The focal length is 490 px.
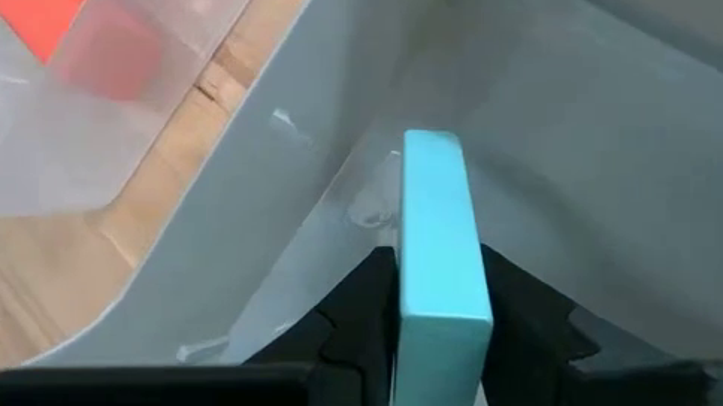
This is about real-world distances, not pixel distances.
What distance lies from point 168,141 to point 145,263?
0.089m

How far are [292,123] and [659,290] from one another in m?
0.112

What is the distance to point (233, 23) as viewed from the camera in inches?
7.79

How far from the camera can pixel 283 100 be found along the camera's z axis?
5.22 inches

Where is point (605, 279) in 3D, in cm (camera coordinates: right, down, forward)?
(6.8, 2.1, 13.2)

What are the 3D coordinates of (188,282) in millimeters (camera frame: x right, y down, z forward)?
(-53, 24, 152)

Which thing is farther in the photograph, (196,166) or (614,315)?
(196,166)

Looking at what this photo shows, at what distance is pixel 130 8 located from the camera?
6.19 inches

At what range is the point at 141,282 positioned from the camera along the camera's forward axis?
0.135m

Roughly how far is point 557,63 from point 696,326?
8.1 centimetres

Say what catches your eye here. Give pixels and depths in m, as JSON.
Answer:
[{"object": "light blue block", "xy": [435, 263], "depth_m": 0.086}]

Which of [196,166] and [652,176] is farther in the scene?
[196,166]

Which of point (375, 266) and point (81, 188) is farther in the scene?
point (81, 188)

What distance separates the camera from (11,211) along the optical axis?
180 millimetres

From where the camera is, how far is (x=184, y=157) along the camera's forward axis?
0.202 m

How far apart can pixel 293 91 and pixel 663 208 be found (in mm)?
106

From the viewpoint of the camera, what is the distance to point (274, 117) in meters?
0.134

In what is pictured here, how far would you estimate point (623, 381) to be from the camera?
0.147ft
